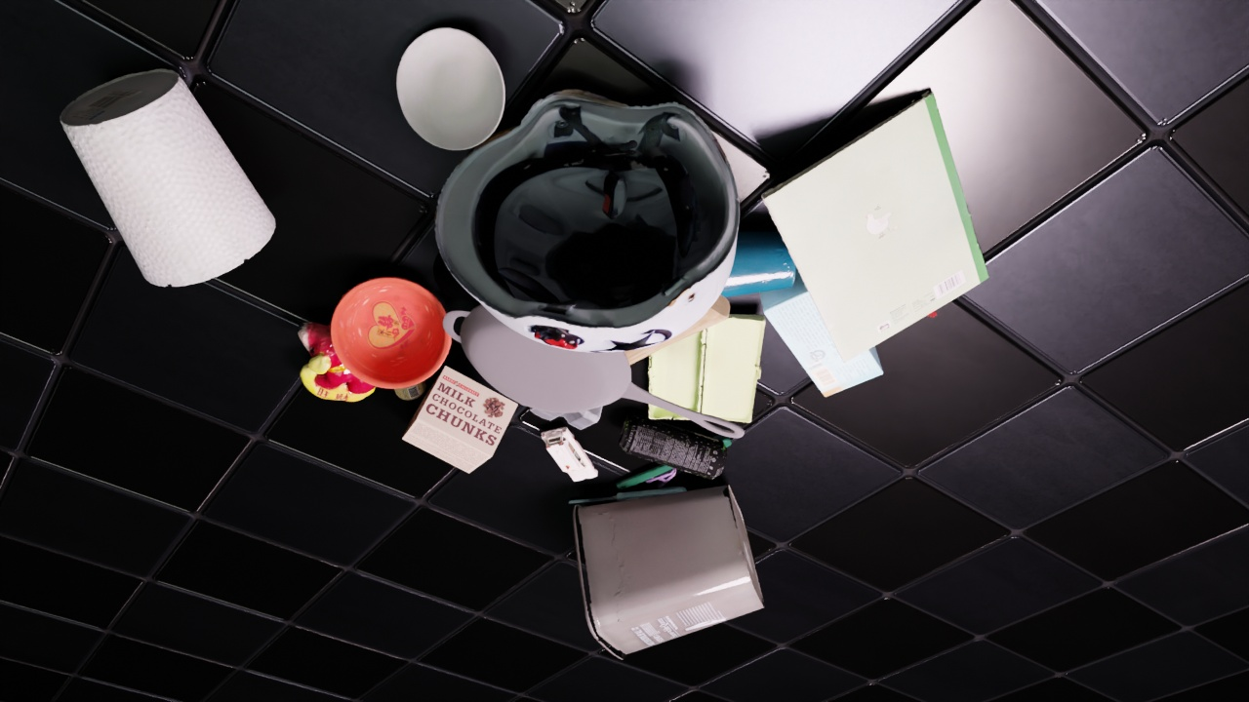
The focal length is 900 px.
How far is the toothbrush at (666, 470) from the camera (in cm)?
123.2
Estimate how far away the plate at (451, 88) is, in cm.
80.0
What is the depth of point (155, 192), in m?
0.764
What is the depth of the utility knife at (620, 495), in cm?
129.8
